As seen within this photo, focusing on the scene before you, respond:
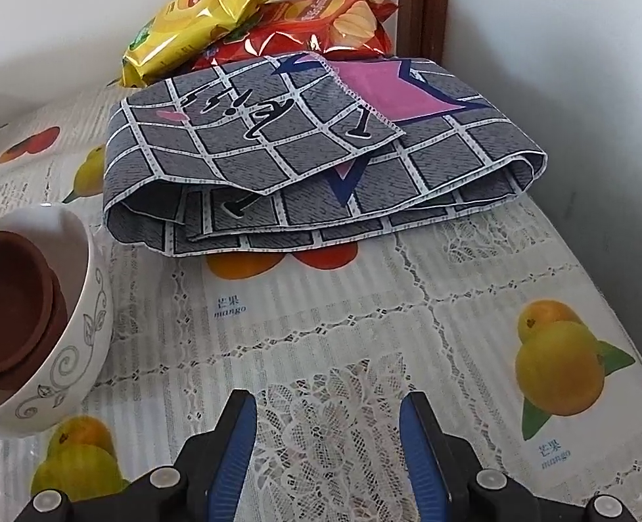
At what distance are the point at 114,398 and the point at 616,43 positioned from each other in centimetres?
43.5

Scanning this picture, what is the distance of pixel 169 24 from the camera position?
32.6cm

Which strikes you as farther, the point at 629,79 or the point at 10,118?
the point at 10,118

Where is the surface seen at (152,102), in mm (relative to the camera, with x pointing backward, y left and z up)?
(-268, 125, 120)

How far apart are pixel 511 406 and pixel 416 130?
0.17 m

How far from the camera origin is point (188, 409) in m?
0.17

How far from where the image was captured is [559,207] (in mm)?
374

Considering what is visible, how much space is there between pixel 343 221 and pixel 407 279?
0.148 ft

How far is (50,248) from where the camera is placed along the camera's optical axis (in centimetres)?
17.9

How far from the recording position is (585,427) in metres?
0.15

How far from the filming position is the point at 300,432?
0.16 meters

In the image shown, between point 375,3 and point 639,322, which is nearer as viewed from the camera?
point 639,322

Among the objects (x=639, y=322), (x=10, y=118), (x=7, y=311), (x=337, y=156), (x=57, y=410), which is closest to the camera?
(x=57, y=410)

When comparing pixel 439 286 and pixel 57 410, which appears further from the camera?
pixel 439 286

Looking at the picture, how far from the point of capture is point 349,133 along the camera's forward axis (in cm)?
24.7

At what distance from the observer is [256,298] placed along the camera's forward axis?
20.4 cm

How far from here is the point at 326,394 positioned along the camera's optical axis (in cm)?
16.9

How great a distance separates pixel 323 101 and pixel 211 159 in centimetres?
9.3

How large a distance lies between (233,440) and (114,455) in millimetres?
103

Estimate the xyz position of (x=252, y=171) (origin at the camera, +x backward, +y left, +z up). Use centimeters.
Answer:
(-22.3, 3.9, 5.1)

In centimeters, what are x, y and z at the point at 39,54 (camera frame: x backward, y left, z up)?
(-37.9, 36.1, 27.6)

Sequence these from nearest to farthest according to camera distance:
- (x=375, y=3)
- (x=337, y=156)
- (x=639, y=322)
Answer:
1. (x=337, y=156)
2. (x=639, y=322)
3. (x=375, y=3)

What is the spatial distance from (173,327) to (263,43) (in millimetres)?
281
